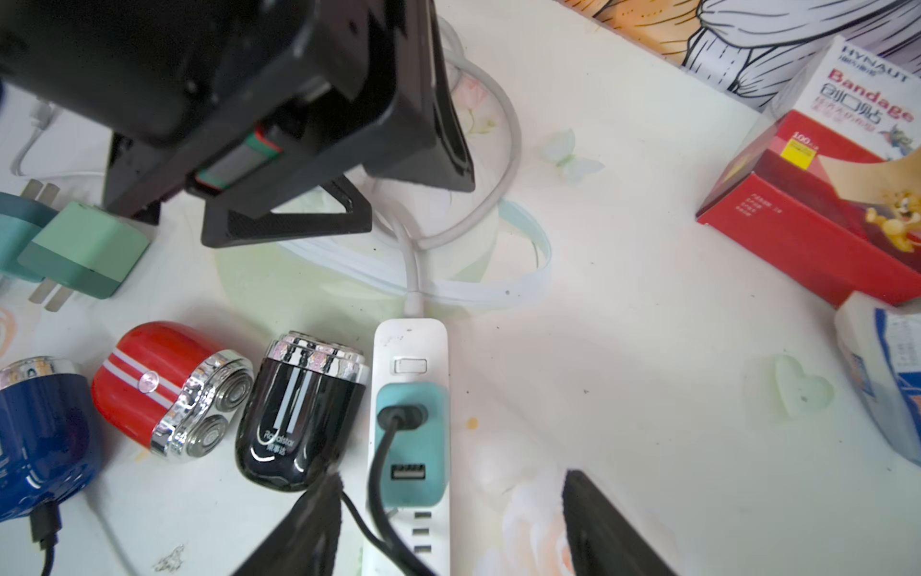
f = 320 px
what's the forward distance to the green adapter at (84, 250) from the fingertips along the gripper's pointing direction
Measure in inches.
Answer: 4.7 in
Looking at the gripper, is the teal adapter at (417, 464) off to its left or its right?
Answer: left
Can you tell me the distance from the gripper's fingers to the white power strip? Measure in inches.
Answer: 3.5 in
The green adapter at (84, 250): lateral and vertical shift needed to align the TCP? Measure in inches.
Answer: left 8.7 in, up 1.1 in
